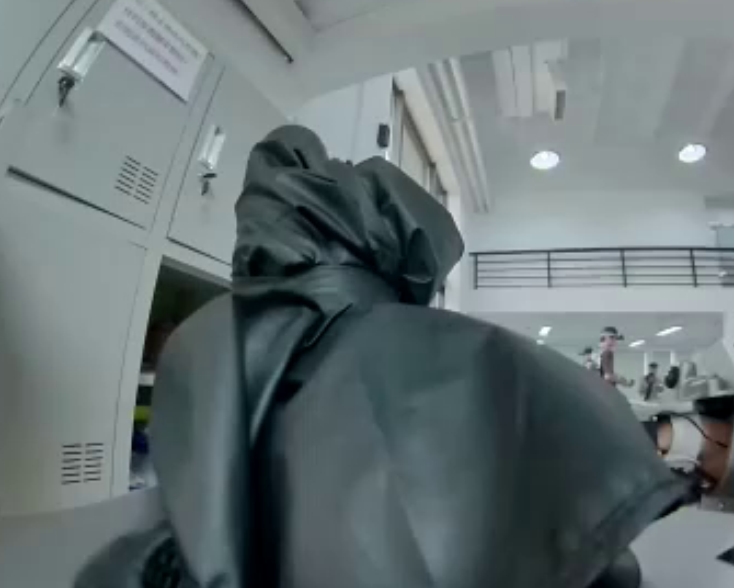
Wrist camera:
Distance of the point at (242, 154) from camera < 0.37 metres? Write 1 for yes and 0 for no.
0
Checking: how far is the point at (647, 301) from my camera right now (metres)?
5.13 metres
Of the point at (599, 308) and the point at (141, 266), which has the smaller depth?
the point at (141, 266)
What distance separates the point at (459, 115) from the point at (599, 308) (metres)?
4.25 metres
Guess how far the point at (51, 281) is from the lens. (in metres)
0.34 metres
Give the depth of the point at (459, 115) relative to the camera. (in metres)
4.66 metres
